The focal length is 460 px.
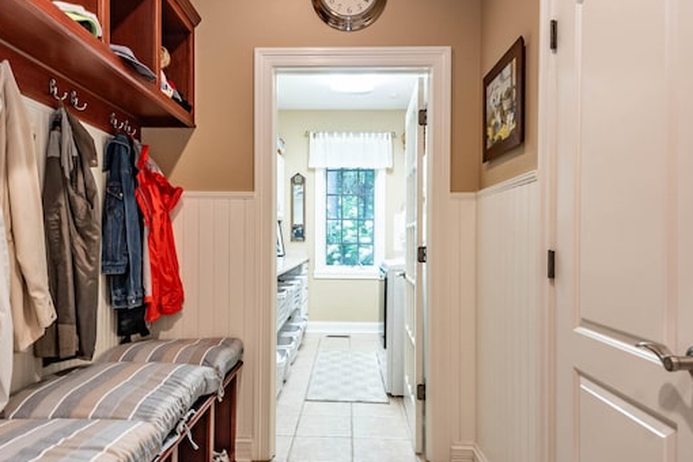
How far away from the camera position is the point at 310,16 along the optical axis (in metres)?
2.31

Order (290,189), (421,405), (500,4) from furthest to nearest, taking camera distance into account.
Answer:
(290,189), (421,405), (500,4)

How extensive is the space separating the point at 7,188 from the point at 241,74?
131cm

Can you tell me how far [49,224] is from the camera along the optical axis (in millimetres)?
1503

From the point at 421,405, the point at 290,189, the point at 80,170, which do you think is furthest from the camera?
the point at 290,189

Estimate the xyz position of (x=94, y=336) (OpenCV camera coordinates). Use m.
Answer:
(-0.89, 0.37, 1.59)

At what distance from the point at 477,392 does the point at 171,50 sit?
229cm

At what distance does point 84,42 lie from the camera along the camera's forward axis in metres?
1.37

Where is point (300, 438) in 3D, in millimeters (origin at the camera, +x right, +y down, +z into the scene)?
(-260, 1174, 2583)

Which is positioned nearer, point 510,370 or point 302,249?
point 510,370

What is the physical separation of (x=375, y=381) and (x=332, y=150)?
277cm

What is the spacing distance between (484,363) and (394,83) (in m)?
3.06

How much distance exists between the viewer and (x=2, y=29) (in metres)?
1.30

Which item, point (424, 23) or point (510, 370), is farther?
point (424, 23)

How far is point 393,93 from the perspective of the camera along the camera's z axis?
473cm

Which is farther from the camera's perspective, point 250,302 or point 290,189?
point 290,189

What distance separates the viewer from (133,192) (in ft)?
6.56

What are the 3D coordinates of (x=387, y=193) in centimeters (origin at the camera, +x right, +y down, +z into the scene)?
(49, -44, 551)

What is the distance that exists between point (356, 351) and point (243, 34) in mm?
3217

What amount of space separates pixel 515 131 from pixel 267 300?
138 centimetres

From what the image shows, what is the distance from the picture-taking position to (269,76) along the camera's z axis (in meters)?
2.31

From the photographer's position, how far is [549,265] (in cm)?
149

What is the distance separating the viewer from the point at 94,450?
1054 millimetres
